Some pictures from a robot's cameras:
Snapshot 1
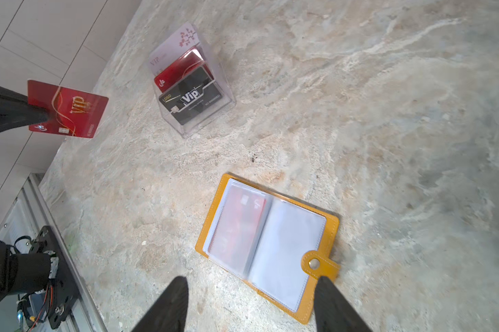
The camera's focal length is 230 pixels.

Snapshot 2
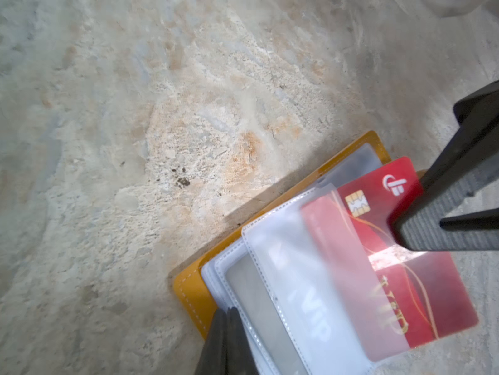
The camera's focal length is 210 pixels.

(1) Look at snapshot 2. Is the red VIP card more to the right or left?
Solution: right
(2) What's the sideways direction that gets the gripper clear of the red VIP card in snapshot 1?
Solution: right
